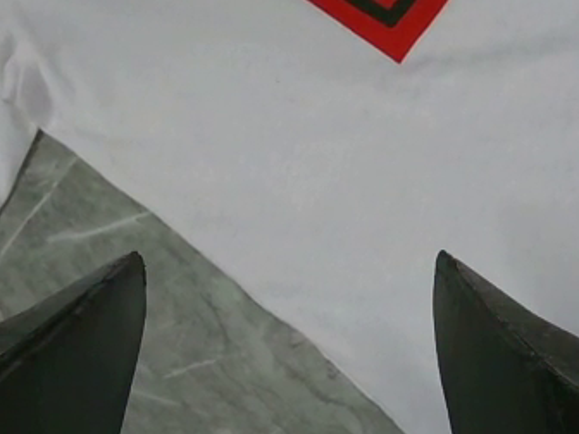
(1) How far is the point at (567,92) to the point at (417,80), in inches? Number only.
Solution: 2.2
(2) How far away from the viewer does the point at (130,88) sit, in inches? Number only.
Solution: 12.5
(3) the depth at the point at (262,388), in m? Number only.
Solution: 0.308
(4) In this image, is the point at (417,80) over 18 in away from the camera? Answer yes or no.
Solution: no
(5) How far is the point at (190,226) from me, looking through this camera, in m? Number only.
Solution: 0.312
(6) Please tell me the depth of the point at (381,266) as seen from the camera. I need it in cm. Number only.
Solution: 27.7
